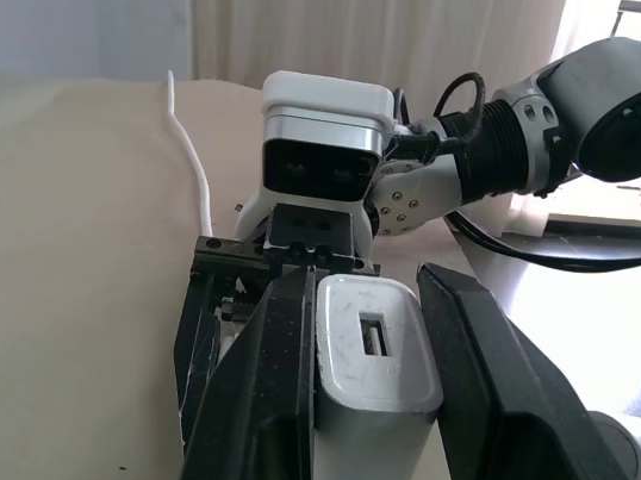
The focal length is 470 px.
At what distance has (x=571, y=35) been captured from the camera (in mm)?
1493

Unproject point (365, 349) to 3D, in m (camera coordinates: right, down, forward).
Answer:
(0.008, 0.021, 0.088)

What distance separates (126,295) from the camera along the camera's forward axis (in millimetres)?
238

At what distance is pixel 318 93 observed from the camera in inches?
6.67

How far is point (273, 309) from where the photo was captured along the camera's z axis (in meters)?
0.080

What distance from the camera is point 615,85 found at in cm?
24.4

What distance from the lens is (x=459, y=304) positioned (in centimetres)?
7.9

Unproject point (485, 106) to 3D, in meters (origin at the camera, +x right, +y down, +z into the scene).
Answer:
(0.094, -0.077, 0.269)

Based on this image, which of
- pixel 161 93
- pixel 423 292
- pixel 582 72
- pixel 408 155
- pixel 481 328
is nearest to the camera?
pixel 481 328

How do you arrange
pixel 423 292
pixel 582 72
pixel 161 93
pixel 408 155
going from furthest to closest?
pixel 161 93 > pixel 582 72 > pixel 408 155 > pixel 423 292

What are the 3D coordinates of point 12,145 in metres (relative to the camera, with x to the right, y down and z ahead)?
(-0.259, -0.079, 0.391)

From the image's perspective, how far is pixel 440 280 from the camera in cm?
9.0

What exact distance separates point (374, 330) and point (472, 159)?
19.3 centimetres

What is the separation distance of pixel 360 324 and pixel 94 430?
0.439ft

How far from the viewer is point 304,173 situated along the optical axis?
0.183 metres

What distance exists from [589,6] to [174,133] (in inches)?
60.47

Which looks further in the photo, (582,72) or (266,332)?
(582,72)

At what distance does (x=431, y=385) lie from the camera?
7.9 cm

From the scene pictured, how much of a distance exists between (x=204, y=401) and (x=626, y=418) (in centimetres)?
36.5

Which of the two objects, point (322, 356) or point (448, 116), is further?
point (448, 116)

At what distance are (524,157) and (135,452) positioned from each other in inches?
9.16

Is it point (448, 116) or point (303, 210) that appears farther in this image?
point (448, 116)

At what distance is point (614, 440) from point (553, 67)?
0.248 meters
